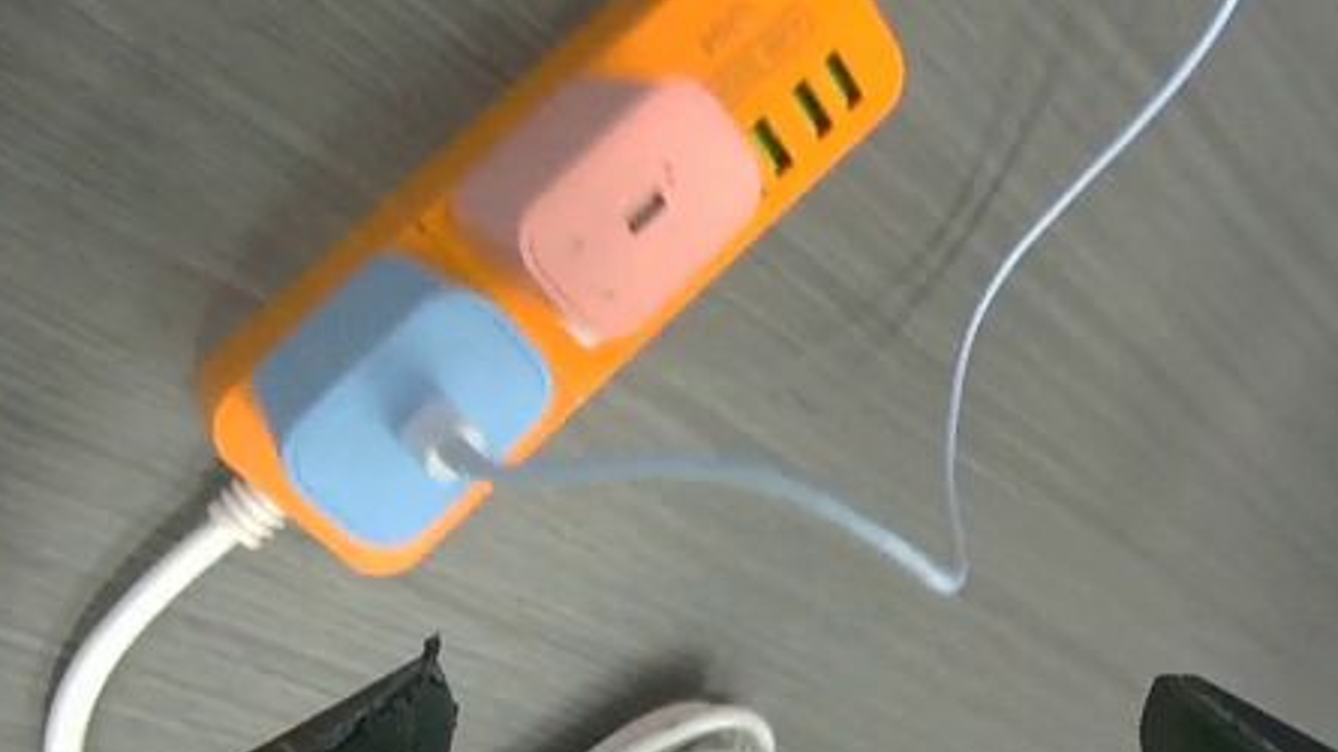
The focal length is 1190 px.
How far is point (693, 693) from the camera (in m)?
0.32
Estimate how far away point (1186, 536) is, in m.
0.41
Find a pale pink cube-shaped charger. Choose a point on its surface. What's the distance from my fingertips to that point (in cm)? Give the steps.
Where the fingertips would meet: pixel (806, 681), depth ≈ 14.9 cm
Pale pink cube-shaped charger: pixel (620, 184), depth ≈ 19.1 cm
Ahead = object depth - fingertip depth = 19.1 - 14.9 = 4.2 cm
Right of the fingertips ≈ -3.1 cm
Down from the fingertips ≈ -7.5 cm
Straight-line distance = sqrt(ahead^2 + right^2 + down^2) = sqrt(4.2^2 + (-3.1)^2 + (-7.5)^2) = 9.1 cm
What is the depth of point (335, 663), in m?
0.27
